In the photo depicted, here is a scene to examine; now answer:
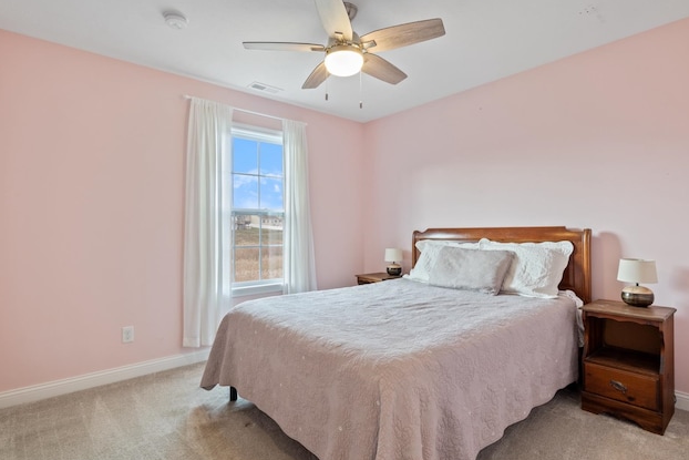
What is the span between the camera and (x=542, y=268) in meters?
2.68

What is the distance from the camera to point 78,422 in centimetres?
219

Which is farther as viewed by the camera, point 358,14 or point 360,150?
point 360,150

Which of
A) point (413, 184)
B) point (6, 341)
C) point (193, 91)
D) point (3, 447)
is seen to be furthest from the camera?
point (413, 184)

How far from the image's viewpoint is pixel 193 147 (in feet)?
10.5

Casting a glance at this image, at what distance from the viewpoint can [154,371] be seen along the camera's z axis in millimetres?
2982

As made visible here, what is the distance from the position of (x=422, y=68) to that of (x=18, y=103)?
3.09 m

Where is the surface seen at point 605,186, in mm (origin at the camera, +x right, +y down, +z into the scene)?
(1996, -331, 2700)

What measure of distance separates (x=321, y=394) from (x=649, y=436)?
1.99 meters

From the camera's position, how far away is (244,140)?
3.69 metres

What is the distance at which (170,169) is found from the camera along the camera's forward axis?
3.12 meters

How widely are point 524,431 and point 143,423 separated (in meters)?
2.33

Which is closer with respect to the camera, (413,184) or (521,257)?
(521,257)

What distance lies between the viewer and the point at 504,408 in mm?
1786

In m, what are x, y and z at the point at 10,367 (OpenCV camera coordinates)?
(-2.32, 0.96, 2.41)

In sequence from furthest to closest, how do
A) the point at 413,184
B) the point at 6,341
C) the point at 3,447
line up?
the point at 413,184
the point at 6,341
the point at 3,447

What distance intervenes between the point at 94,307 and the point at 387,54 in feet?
10.1

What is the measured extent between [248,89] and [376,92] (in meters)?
1.29

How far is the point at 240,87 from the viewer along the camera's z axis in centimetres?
345

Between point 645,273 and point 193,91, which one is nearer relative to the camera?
point 645,273

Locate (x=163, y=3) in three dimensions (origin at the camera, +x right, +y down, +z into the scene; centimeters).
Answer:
(-112, -140, 216)

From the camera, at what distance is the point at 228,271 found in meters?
3.40

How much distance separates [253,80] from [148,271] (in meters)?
1.96
